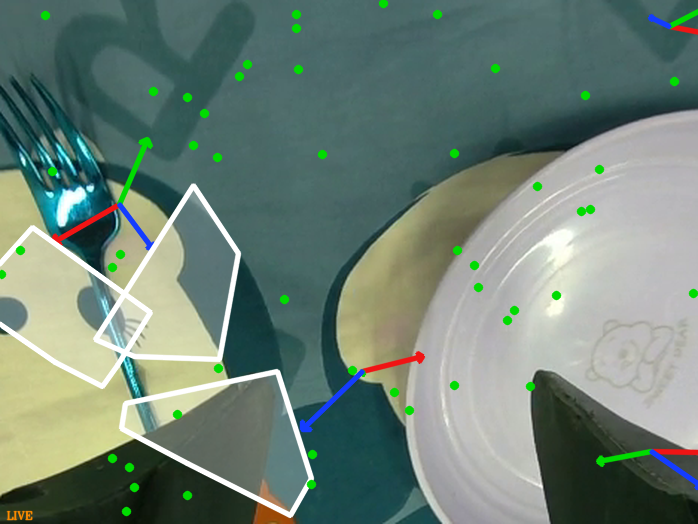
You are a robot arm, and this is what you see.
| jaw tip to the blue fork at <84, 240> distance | 4.9 in |
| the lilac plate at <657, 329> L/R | right |
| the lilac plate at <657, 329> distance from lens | 9.4 in |
